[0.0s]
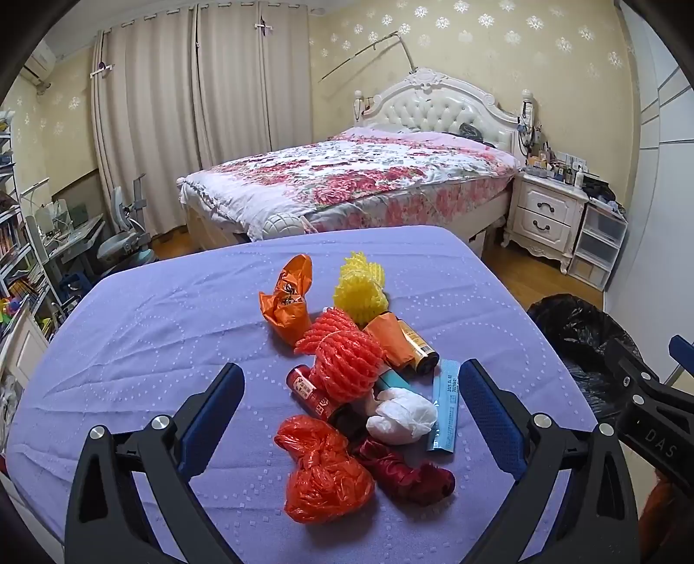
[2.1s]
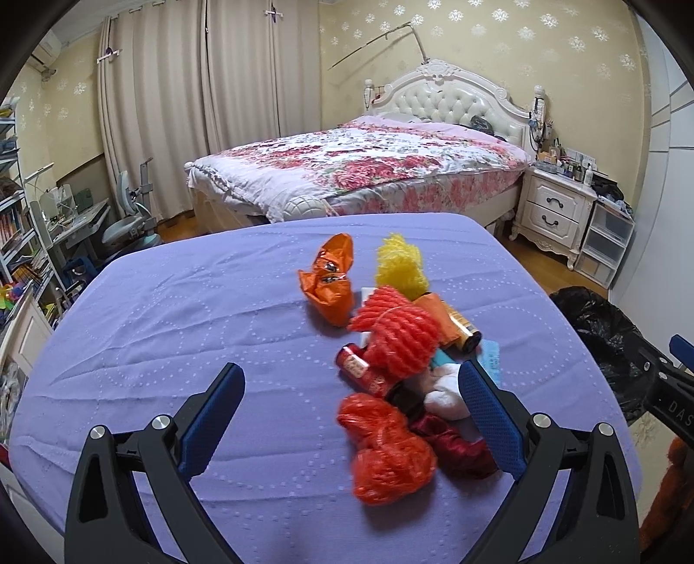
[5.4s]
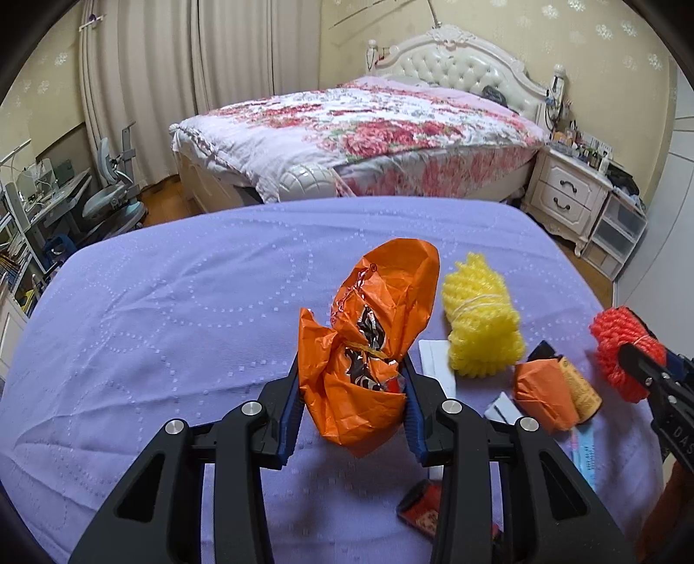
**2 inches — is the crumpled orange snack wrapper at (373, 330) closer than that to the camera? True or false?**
False

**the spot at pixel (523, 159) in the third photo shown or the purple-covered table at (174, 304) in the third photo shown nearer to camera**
The purple-covered table at (174, 304) in the third photo shown

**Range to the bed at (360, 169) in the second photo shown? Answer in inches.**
27.5 inches

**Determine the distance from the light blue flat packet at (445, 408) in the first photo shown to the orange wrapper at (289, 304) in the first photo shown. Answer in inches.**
6.4 inches

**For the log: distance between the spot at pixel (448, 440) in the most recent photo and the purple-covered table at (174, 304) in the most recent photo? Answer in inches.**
9.0 inches

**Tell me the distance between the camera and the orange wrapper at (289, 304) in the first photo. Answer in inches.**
9.5 inches

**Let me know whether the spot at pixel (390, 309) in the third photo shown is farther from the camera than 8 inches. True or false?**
False

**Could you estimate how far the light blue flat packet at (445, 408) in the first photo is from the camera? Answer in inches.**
7.0 inches

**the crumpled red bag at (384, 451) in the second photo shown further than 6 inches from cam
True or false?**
False

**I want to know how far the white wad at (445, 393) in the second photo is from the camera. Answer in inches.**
6.0 inches

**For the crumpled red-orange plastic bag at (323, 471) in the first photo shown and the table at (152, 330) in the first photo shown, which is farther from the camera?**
The table

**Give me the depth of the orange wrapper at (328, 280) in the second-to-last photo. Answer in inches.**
9.8 inches

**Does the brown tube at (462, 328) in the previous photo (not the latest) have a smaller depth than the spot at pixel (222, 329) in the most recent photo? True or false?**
False

